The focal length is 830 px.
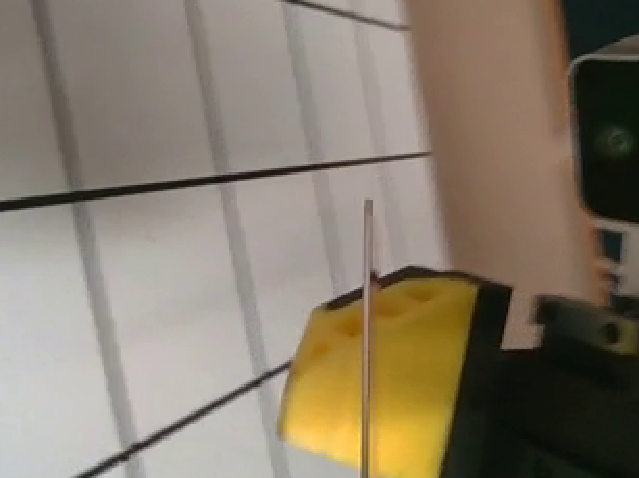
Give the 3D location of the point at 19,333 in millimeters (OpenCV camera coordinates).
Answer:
(-100, 32, 280)

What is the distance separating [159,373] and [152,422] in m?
0.020

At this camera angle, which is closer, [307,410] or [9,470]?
[307,410]

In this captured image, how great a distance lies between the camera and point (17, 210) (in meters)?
0.287

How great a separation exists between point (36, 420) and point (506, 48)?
20.08 inches

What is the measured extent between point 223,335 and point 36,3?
16.3cm

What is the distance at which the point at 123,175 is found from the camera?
1.107ft

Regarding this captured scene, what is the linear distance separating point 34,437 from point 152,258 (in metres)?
0.093

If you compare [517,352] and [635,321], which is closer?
[635,321]

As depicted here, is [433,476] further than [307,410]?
Yes

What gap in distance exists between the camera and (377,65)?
594mm

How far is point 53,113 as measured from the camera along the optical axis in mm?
307

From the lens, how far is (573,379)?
0.681ft

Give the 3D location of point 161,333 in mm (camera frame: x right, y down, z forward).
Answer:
(-65, 39, 343)

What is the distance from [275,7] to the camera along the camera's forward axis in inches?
18.55

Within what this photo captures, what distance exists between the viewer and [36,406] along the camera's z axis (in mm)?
281

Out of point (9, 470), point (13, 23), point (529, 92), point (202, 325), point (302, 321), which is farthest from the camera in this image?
point (529, 92)

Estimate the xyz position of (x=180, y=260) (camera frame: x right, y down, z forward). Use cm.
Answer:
(-6.0, 1.0, 36.1)

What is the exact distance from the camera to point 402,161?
61.1cm

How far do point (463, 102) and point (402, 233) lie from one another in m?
0.158

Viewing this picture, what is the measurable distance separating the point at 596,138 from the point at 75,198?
20.3 centimetres

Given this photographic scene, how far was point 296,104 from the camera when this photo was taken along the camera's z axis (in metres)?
0.475

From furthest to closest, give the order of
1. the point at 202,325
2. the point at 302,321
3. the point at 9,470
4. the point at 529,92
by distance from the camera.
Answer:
the point at 529,92 → the point at 302,321 → the point at 202,325 → the point at 9,470
